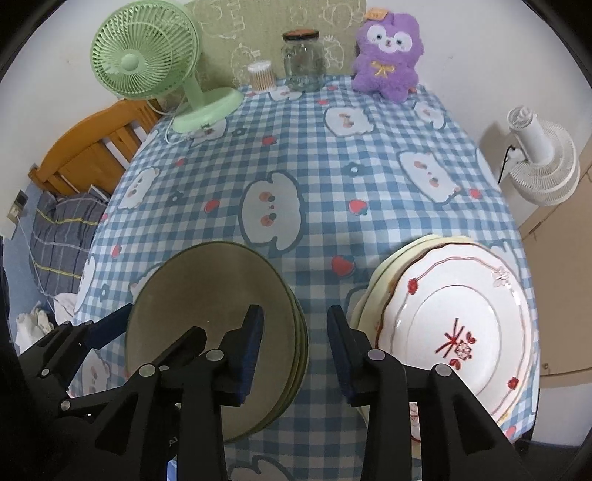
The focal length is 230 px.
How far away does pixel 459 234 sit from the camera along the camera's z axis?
0.729 ft

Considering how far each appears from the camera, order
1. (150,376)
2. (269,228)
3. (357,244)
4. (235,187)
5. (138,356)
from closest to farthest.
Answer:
(150,376) < (138,356) < (357,244) < (269,228) < (235,187)

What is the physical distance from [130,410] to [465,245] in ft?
0.817

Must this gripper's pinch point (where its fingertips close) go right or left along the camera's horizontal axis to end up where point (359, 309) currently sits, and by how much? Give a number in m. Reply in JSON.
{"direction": "right", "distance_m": 0.051}

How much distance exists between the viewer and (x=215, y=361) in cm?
7.2

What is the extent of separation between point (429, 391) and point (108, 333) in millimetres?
200

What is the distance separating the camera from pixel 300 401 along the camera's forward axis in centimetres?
17.7

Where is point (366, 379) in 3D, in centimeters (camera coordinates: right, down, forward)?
(2.5, 4.4, 6.8)

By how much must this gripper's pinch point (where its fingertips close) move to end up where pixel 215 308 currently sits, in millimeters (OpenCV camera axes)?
(-58, 2, 25)

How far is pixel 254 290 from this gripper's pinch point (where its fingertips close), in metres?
0.032

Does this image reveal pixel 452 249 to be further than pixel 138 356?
Yes

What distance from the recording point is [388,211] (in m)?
0.247

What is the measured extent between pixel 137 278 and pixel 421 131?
49.9 cm

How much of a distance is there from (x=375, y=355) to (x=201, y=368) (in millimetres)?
63

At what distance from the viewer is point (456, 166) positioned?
269mm

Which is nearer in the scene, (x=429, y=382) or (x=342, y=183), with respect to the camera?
(x=429, y=382)

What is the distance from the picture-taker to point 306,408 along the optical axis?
0.174 meters

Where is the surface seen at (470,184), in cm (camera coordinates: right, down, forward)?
(26.4, -10.5, 25.2)

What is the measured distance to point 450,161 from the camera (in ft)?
0.900

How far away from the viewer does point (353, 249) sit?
0.233m

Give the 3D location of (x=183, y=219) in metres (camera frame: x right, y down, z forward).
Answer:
(-0.151, -0.048, 0.283)

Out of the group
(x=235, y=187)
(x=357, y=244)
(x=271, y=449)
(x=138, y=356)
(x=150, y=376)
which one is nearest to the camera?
(x=150, y=376)

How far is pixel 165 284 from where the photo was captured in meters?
0.147

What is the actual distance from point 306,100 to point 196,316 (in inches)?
16.88

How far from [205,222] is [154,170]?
19.8cm

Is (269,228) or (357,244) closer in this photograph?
(357,244)

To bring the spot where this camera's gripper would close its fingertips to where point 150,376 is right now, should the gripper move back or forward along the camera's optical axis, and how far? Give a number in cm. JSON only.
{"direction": "back", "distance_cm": 6.8}
